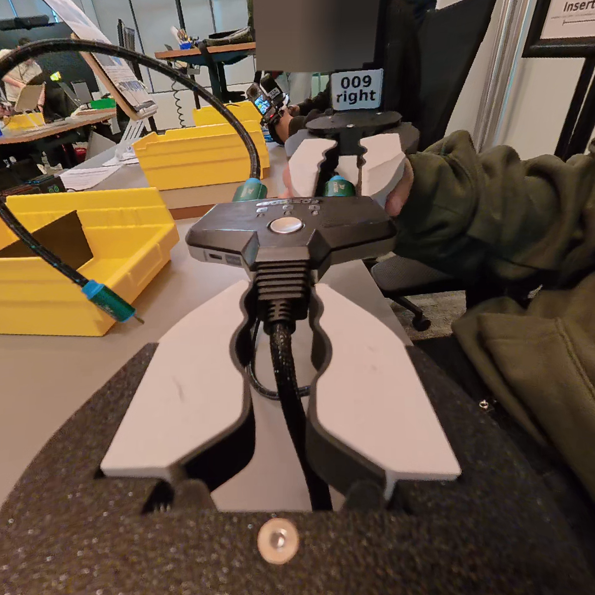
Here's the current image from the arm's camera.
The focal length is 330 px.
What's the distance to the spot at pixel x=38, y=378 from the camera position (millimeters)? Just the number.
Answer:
304
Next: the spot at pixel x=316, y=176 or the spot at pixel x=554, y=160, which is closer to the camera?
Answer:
spot at pixel x=316, y=176
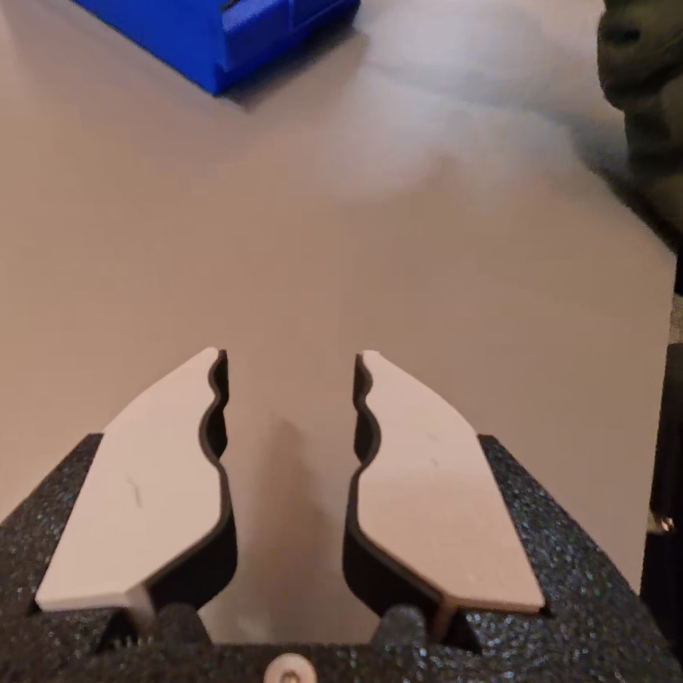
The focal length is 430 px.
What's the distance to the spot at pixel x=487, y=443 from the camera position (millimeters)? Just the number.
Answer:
92
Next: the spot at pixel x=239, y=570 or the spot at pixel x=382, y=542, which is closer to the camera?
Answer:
spot at pixel x=382, y=542
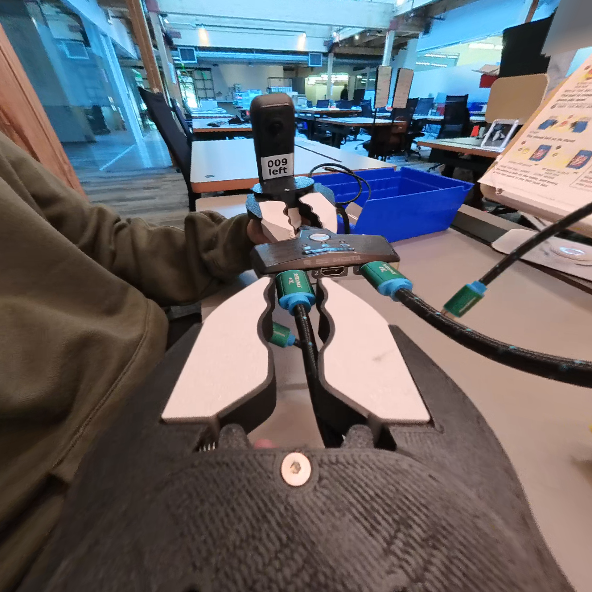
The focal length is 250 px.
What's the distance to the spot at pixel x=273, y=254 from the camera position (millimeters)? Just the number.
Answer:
160
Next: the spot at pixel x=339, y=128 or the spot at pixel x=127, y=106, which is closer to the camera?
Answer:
spot at pixel x=339, y=128
